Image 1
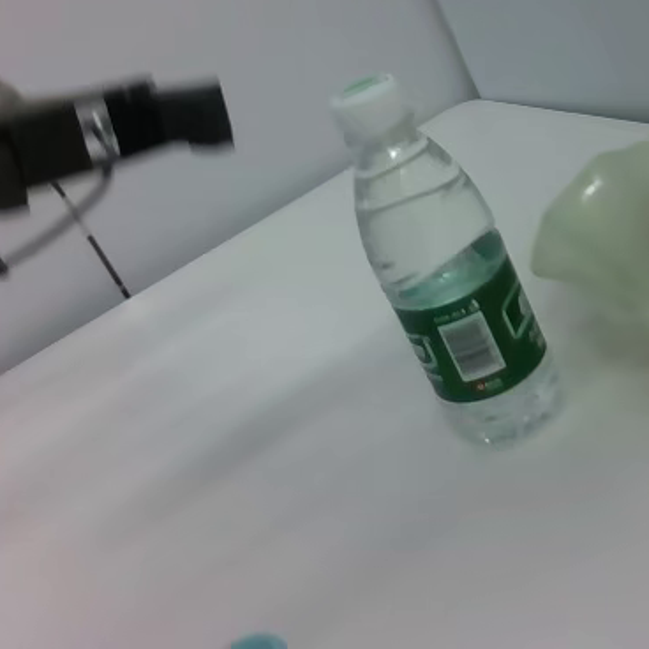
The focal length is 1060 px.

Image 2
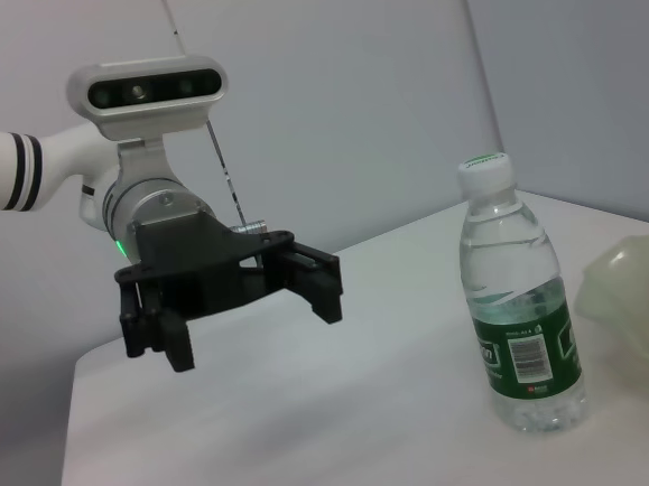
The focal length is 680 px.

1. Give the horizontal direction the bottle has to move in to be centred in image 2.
left
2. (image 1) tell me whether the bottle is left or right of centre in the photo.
right
